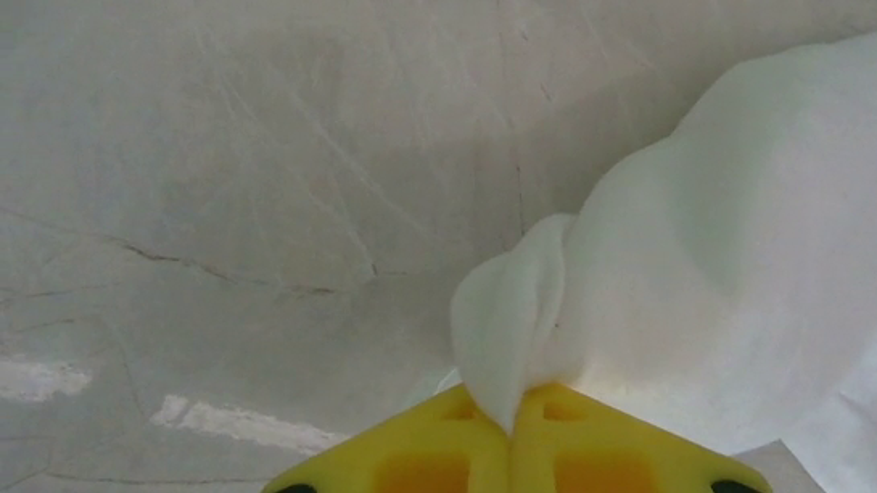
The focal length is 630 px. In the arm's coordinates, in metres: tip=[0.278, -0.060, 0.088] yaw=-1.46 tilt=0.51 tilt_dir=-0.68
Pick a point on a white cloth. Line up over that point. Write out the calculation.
White cloth: at (821, 226)
Going straight down, the gripper lands at: (404, 289)
Gap right in the image ≈ 0.096 m
Gap up in the image ≈ 0.015 m
Image right, in the arm's axes = (cos(yaw), sin(yaw)) = (cos(-1.46), sin(-1.46)) = (0.111, -0.994)
Image up, in the arm's axes = (-sin(yaw), cos(yaw)) = (0.994, 0.111)
Move = gap right × image right + gap up × image up = 0.096 × (0.111, -0.994) + 0.015 × (0.994, 0.111) = (0.026, -0.094) m
Goal = tip + move = (0.278, -0.060) + (0.026, -0.094) = (0.304, -0.154) m
Length of the move = √(0.026² + (-0.094)²) = 0.098 m
Lined up to begin with (within 0.02 m)? 0.098 ≥ 0.02, so no
